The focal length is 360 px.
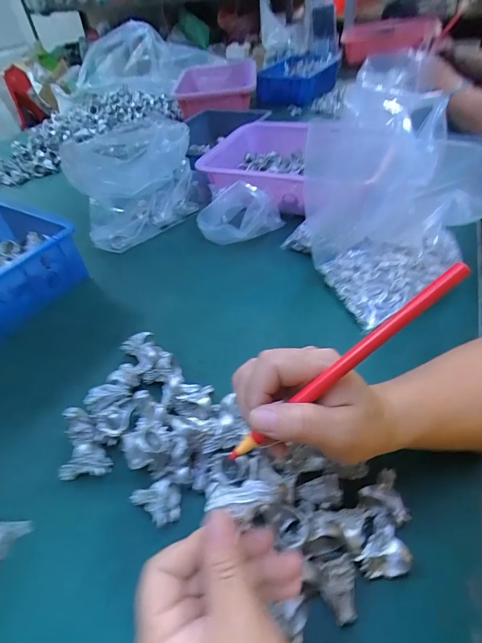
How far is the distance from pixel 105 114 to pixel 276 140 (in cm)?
58.2

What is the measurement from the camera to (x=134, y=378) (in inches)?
14.89

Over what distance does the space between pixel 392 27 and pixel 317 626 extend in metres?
1.03

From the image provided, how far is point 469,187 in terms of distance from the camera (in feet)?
1.12

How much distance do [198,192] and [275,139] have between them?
17.4cm

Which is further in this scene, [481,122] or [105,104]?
[105,104]

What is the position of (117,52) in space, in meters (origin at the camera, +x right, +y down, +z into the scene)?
(-0.493, -1.073, 1.426)

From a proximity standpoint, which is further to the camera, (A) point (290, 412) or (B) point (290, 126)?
(B) point (290, 126)

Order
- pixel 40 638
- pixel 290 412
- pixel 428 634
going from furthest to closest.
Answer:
1. pixel 40 638
2. pixel 428 634
3. pixel 290 412

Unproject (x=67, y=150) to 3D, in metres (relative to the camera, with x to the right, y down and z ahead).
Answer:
(-0.274, -0.271, 0.565)

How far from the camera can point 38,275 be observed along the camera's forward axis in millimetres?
473

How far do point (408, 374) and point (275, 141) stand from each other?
532 mm

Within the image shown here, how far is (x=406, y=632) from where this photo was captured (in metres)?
0.23

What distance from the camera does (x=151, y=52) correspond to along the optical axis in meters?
1.32

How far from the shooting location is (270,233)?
0.56m

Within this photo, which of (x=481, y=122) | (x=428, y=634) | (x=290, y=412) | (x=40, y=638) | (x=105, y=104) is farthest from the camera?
(x=105, y=104)

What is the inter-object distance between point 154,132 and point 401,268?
19.15 inches

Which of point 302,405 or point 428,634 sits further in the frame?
point 428,634

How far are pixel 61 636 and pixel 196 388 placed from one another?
211 mm

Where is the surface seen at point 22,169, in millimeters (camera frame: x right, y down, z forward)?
(-514, -359, 840)

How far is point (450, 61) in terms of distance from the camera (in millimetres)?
742

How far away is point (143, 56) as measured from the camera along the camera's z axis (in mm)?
1340

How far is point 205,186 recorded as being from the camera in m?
0.65
